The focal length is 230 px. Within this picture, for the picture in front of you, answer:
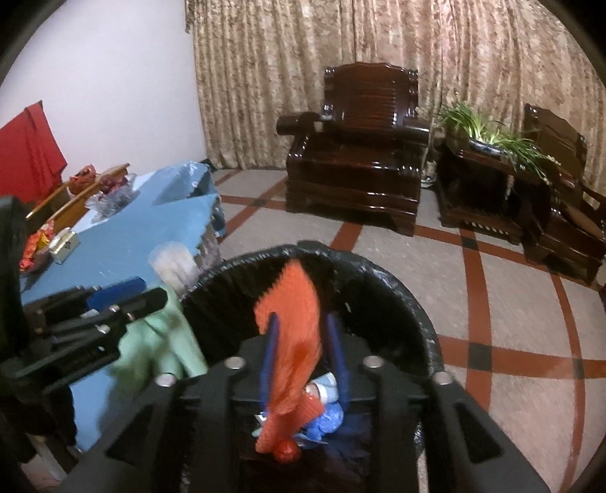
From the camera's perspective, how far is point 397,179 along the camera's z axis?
1060 millimetres

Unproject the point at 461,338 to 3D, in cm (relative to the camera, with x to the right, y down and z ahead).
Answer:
(58.9, 29.9, 68.8)

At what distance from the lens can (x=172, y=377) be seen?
0.067 meters

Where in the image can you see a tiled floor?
[511,303]

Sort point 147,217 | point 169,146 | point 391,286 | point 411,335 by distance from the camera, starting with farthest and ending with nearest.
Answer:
point 169,146 > point 147,217 > point 391,286 > point 411,335

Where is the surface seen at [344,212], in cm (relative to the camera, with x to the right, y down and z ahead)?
(25.4, -28.9, 142.7)

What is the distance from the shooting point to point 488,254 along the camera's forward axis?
3.303ft

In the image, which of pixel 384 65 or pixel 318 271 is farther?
pixel 384 65

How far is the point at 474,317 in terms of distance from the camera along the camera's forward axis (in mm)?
743

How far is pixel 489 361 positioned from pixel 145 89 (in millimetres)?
3052

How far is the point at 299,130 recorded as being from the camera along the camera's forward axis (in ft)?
3.866

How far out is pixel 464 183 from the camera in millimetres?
1049

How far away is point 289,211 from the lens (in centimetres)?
149.2

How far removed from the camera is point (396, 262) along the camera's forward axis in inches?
41.06

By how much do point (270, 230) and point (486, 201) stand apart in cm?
148.8

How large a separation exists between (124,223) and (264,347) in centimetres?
71.0

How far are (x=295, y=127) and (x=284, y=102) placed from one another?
0.975 metres

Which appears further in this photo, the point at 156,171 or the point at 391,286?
the point at 156,171
